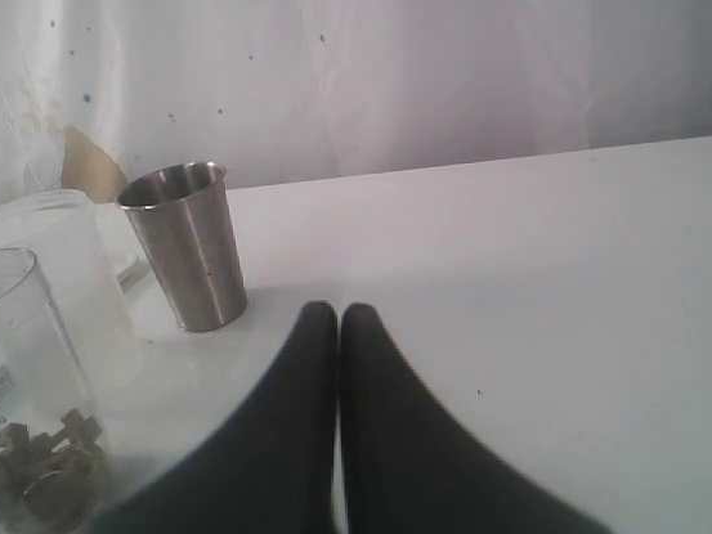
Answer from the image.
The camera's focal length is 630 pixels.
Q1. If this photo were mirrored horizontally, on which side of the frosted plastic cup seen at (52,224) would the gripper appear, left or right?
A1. left

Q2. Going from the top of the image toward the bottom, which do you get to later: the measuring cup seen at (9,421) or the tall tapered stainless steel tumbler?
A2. the measuring cup

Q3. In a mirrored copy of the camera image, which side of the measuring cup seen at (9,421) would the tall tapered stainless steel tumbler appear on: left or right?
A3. left

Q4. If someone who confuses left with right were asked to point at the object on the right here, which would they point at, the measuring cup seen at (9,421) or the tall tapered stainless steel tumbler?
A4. the measuring cup

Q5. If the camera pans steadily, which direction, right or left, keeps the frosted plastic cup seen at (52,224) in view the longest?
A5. left

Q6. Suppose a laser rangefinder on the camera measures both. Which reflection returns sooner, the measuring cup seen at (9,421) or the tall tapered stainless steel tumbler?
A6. the measuring cup

